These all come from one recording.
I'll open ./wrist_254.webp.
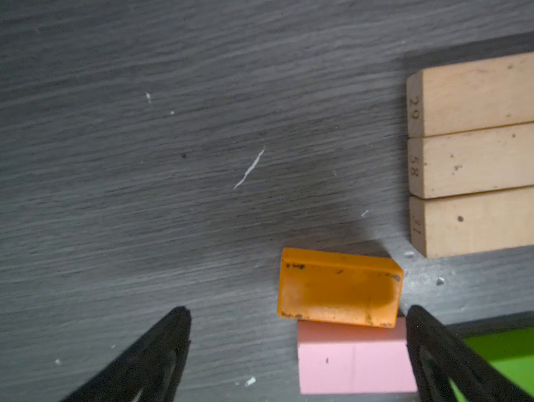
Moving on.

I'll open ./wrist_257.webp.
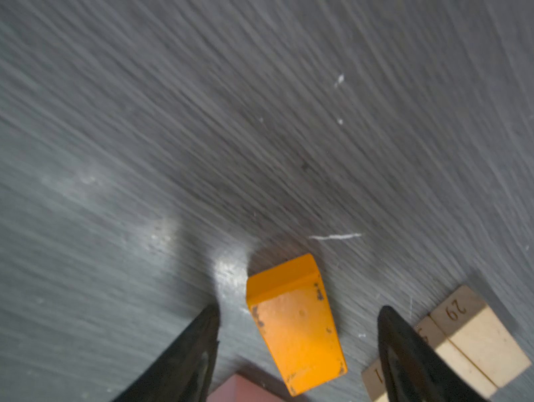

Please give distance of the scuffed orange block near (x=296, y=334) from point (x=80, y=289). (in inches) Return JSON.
{"answer_in": 3.2}
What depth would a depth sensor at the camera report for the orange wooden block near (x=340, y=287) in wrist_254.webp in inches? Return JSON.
{"answer_in": 4.0}
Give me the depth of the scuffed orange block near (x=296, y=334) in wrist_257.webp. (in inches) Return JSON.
{"answer_in": 3.6}
